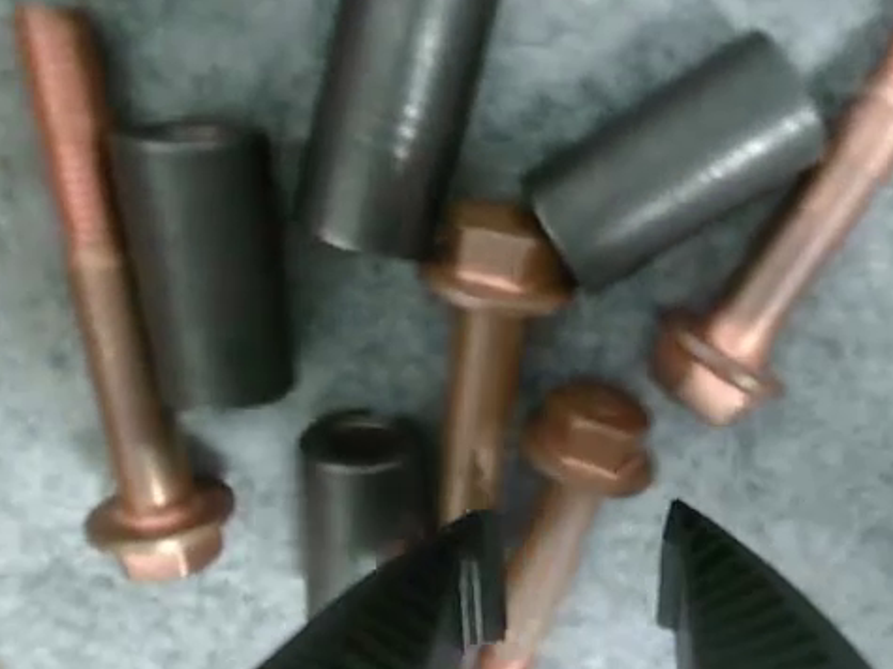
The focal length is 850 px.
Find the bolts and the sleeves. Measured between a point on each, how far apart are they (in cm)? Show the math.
Bolts: at (491, 341), depth ≈ 11.3 cm
Sleeves: at (403, 96), depth ≈ 9.7 cm
Offset across the image ≈ 2.8 cm
Depth offset = 11.3 - 9.7 = 1.6 cm
Distance = √(offset across the image² + depth offset²) = √(2.8² + 1.6²) = 3.2 cm
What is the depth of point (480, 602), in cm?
11.7
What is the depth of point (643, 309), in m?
0.13
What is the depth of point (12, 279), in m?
0.12
